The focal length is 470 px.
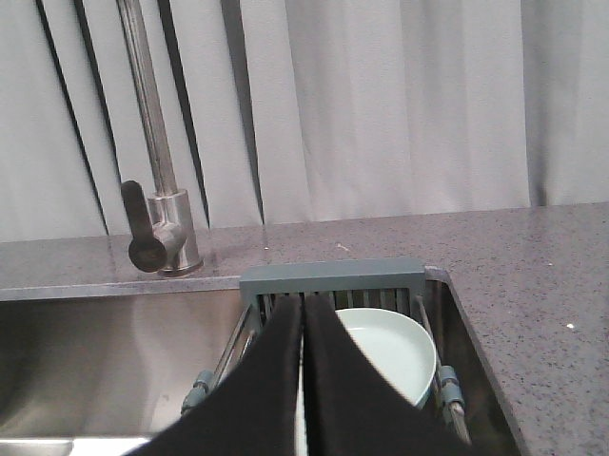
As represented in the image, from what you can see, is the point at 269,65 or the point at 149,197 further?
the point at 269,65

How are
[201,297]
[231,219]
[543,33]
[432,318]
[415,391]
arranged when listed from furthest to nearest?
[231,219] > [543,33] > [201,297] > [432,318] > [415,391]

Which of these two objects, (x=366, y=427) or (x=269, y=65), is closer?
(x=366, y=427)

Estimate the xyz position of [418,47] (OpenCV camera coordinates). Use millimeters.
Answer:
(144, -208, 591)

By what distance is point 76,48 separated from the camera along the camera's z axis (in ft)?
2.049

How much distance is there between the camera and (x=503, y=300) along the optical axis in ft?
1.311

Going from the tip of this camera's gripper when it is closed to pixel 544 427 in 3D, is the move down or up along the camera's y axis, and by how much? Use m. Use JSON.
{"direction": "down", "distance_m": 0.088}

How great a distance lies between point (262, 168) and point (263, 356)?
0.567m

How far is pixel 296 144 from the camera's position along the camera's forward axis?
0.631 metres

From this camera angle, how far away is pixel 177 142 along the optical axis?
2.132ft

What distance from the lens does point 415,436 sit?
0.062m

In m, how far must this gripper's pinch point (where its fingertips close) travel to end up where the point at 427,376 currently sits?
0.263

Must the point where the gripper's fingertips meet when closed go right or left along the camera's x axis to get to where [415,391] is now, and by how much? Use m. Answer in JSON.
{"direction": "right", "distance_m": 0.083}

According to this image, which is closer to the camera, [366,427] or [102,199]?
[366,427]

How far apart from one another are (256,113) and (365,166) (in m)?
0.161

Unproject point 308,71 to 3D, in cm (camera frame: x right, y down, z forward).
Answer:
(0.8, -18.6, 61.4)

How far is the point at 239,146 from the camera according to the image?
2.100 ft

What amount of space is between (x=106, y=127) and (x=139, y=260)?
10.53 inches

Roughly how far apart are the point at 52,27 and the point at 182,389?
0.488 meters

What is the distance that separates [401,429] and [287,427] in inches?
0.60

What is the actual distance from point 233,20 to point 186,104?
0.125m

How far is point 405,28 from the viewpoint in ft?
1.926

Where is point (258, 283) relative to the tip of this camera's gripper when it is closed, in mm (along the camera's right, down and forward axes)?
(-47, 43, 375)

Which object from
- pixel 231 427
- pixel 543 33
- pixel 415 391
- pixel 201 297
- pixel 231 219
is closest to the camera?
pixel 231 427

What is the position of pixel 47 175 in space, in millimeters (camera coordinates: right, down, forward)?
(-372, -57, 694)

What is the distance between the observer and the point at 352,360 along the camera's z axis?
0.085 metres

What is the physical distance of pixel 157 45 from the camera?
601mm
